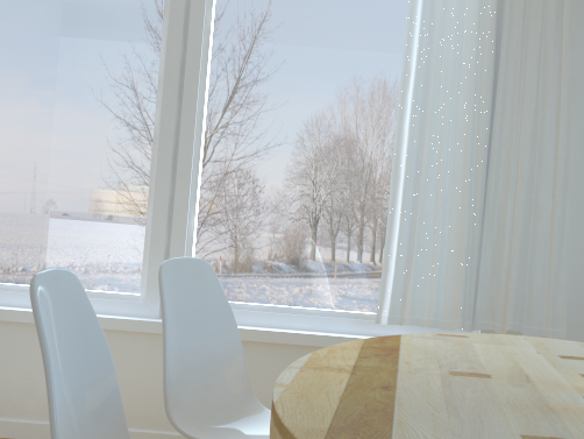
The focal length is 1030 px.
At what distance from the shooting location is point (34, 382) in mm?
4509

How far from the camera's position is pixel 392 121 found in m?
4.43

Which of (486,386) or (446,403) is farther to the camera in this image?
(486,386)

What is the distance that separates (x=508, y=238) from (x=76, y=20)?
6.87 feet

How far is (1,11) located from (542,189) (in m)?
2.46

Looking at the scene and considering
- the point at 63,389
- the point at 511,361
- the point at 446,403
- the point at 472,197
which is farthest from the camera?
the point at 472,197

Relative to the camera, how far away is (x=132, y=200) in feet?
15.0

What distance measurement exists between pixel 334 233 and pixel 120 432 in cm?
235

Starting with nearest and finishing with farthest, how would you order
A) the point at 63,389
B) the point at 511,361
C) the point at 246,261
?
the point at 63,389, the point at 511,361, the point at 246,261

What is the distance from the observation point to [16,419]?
14.8 feet

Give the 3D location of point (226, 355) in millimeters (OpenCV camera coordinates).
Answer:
(-180, 378, 2906)

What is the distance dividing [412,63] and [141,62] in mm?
1185

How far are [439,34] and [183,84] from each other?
1.14m

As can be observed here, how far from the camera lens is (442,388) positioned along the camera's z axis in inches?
78.0

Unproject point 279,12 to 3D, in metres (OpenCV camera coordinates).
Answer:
(-0.05, -0.90, 4.48)

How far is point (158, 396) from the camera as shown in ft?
14.6

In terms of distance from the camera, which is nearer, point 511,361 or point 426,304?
point 511,361

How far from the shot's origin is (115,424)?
2.18 m

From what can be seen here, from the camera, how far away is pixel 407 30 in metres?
4.31

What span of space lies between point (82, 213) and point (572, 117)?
2.14 metres

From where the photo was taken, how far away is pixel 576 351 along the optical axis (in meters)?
2.77

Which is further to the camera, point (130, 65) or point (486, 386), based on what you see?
point (130, 65)

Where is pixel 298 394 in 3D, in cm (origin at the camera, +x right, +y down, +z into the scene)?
(1, 31, 182)
